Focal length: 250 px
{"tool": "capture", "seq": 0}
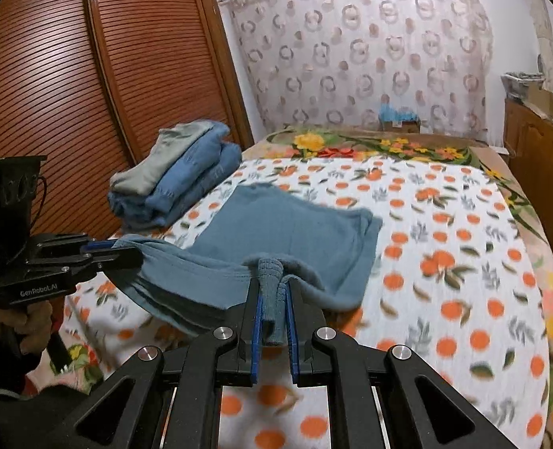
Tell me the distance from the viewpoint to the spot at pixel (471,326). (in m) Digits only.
0.16

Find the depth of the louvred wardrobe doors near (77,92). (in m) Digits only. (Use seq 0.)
0.58

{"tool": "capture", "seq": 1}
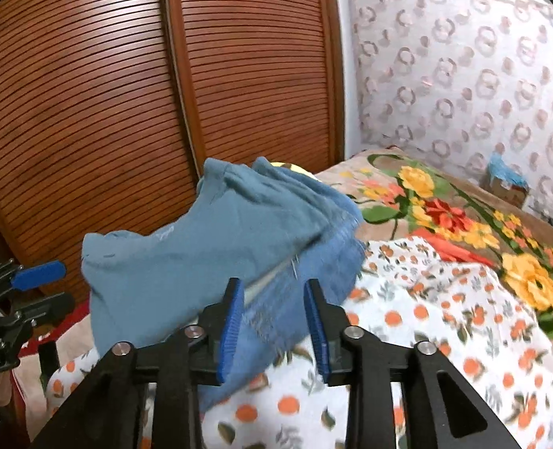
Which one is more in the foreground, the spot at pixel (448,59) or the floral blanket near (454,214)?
floral blanket near (454,214)

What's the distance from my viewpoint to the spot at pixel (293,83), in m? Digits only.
0.85

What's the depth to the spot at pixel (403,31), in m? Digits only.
1.24

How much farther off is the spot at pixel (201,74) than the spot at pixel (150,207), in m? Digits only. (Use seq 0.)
0.71

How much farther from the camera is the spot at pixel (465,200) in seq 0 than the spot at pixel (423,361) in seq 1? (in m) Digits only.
0.23

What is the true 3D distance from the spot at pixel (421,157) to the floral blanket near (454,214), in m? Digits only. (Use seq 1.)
1.07

